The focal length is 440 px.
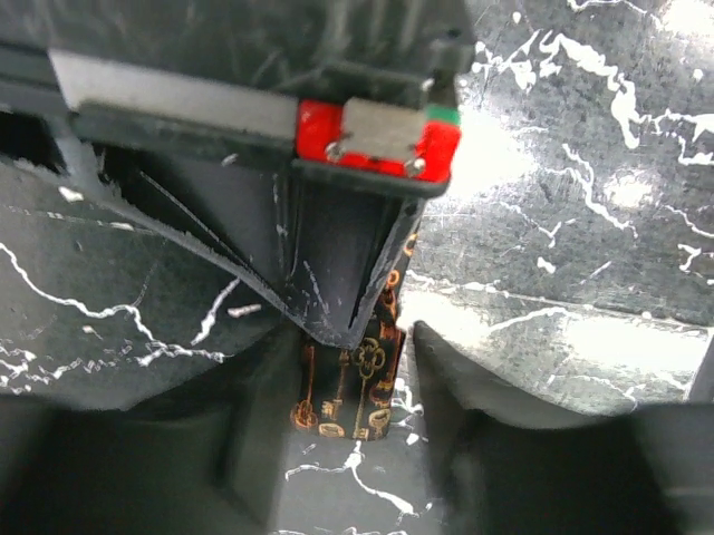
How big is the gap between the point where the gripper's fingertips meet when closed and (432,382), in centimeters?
4.2

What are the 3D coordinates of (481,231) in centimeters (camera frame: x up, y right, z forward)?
(1.5, 4.5, 15.9)

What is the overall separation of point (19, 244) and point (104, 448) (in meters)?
0.12

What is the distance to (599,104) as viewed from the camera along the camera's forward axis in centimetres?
15.4

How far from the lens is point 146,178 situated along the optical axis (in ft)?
0.28

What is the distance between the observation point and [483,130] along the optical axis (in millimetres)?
149

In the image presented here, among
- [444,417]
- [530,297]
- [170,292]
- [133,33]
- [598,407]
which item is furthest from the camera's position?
[598,407]

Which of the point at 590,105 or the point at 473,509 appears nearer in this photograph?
the point at 473,509

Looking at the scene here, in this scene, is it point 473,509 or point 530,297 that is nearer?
point 473,509

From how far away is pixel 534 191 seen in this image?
0.519 ft

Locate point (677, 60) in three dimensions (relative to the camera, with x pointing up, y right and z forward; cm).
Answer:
(7.5, 11.4, 15.4)

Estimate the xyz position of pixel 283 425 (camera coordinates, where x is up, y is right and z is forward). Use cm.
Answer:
(-4.7, -2.3, 13.3)

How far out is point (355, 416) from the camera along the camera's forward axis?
14.0 cm

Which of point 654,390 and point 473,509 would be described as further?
point 654,390

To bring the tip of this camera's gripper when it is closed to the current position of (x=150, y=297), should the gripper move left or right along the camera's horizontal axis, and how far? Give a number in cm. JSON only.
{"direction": "left", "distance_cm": 6.8}

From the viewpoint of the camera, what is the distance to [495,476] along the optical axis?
0.06 metres

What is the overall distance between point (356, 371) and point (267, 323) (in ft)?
0.13

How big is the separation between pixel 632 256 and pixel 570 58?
81 mm

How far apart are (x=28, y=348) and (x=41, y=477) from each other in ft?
0.45

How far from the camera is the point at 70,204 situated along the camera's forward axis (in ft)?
0.44

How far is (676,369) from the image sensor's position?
7.53 inches

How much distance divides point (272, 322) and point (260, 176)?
8.5cm

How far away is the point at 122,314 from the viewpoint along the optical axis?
14.6 centimetres

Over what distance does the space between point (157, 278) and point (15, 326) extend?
49 millimetres

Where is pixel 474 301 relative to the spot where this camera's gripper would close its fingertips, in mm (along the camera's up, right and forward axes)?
(8, 46, 17)

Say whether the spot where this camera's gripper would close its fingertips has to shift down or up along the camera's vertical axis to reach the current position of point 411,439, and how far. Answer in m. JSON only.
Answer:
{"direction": "down", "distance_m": 0.050}

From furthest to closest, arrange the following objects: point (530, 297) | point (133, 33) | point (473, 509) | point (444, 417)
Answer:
point (530, 297) > point (444, 417) > point (473, 509) > point (133, 33)
